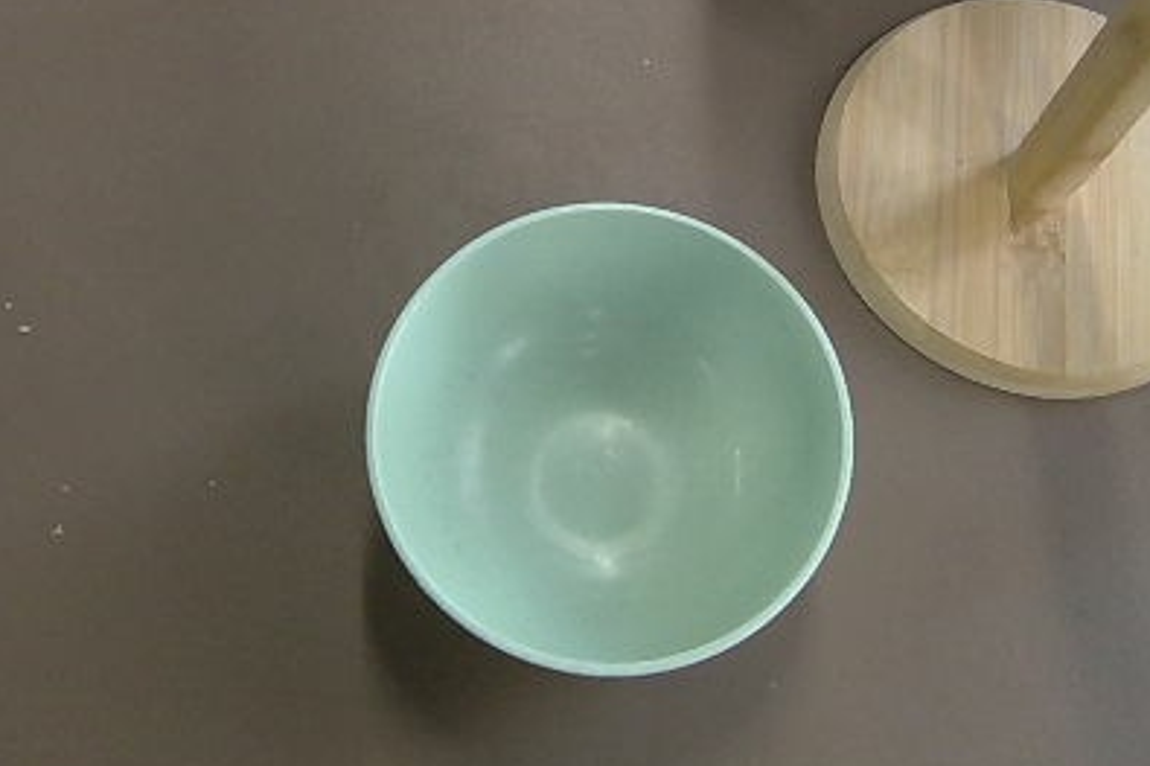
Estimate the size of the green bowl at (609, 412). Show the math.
Actual size ≈ 13.3 cm
Opposite edges: (368, 439), (851, 439)
Size in the image = 851 - 368 = 483 px
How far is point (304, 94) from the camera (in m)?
0.472
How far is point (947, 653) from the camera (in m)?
0.406
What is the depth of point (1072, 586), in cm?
41.6
